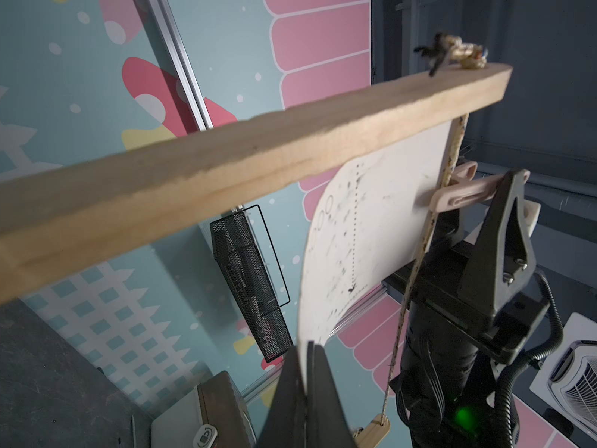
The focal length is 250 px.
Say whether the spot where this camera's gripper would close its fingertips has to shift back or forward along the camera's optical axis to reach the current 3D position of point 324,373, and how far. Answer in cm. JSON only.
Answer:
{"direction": "back", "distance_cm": 1.9}

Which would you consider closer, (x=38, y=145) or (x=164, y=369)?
(x=38, y=145)

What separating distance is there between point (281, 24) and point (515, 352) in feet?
2.121

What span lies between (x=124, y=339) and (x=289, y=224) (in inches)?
19.95

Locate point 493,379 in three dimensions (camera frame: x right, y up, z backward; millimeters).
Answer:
(160, -119, -205)

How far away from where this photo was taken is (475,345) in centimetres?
16.2

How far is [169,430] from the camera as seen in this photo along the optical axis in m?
0.653

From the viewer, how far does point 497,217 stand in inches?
5.32

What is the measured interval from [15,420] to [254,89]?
25.53 inches

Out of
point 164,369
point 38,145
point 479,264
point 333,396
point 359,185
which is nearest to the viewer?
point 333,396

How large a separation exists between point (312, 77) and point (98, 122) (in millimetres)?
468

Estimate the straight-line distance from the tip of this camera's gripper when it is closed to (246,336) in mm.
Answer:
842

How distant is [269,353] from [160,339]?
0.974 ft

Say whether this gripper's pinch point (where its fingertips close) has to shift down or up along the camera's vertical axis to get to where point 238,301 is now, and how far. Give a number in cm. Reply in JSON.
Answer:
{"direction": "down", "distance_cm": 10.9}

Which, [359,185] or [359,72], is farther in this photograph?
[359,72]

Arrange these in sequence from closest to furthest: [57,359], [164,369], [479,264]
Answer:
1. [479,264]
2. [57,359]
3. [164,369]

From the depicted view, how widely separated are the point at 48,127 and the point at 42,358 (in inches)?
14.62

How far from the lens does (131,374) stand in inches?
26.84

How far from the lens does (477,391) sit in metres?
0.210

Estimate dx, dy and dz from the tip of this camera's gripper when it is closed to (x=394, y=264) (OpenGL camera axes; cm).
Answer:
(6.7, 2.1, -8.2)

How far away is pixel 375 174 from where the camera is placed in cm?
11.6

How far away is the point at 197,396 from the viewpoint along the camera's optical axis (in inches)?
27.54

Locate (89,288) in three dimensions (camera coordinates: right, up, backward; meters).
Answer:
(-0.450, -0.129, -0.549)

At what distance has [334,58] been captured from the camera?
2.099 feet

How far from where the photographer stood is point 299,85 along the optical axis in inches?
24.35

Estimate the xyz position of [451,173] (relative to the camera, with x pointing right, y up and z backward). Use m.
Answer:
(0.094, 0.029, -0.151)

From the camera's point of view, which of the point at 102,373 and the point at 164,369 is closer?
the point at 102,373
